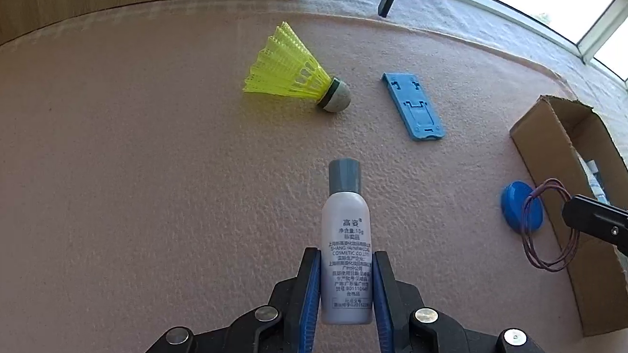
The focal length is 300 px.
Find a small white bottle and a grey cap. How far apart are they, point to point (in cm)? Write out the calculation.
Small white bottle: pixel (345, 250), depth ≈ 11.2 cm
Grey cap: pixel (343, 170), depth ≈ 13.0 cm
Gap in the image plane ≈ 3.2 cm
Depth gap = 13.0 - 11.2 = 1.8 cm
Straight-line distance = √(gap in the image plane² + depth gap²) = √(3.2² + 1.8²) = 3.7 cm
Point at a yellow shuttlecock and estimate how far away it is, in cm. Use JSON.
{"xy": [286, 70], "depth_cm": 19.4}
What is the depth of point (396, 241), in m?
0.196
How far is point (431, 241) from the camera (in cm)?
20.4
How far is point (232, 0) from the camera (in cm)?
28.7
